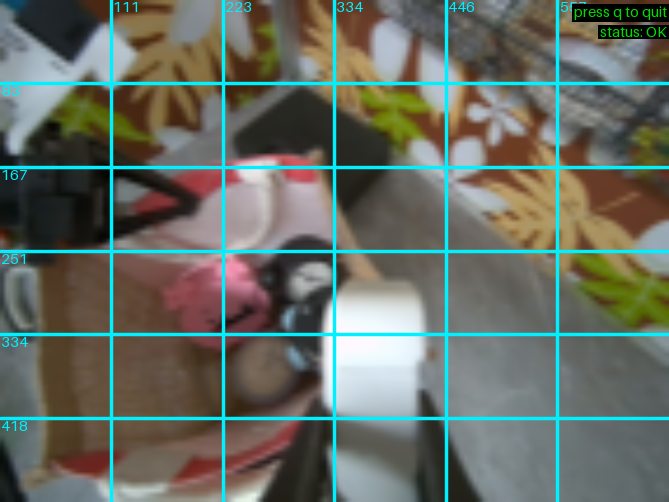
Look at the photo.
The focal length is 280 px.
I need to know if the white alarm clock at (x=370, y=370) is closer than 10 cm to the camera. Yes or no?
yes

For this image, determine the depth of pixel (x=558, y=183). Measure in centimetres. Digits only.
39.7

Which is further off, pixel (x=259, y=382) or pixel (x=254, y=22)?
pixel (x=254, y=22)

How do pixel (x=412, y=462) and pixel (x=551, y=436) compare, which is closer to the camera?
pixel (x=412, y=462)

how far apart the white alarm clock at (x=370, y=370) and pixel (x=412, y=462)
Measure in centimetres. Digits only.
2.5

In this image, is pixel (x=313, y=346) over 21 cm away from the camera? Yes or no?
yes

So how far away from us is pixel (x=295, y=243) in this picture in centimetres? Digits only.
38.2

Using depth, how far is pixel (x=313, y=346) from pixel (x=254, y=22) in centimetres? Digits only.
62.5

